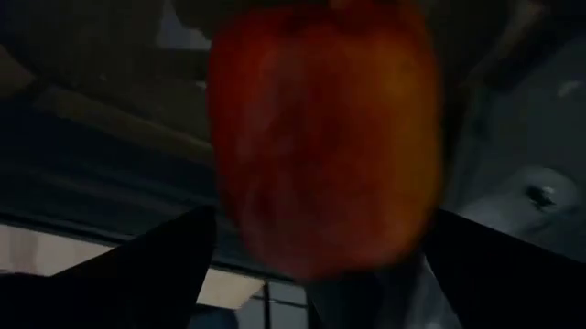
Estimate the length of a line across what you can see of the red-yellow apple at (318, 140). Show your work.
Actual span ≈ 6.3 cm
Endpoints: (215, 153), (439, 126)
Apparent span = √((439 - 215)² + (153 - 126)²) = 226 px
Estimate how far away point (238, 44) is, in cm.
7.3
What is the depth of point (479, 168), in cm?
10.6
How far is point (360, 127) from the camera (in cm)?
7.2
